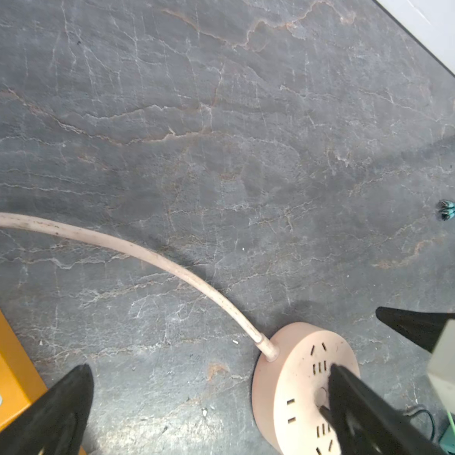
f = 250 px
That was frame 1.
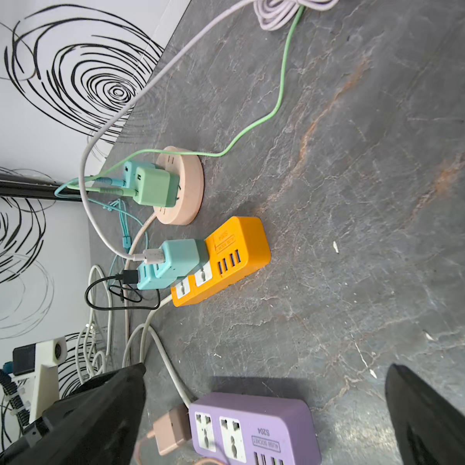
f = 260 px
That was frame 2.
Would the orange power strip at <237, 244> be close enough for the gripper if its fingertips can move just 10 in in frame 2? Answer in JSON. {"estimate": true}
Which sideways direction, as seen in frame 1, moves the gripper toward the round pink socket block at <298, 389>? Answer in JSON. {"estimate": "right"}
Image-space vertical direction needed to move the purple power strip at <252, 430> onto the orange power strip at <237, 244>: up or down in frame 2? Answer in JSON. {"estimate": "up"}
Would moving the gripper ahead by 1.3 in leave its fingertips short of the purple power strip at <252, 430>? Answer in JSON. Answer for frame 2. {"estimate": true}
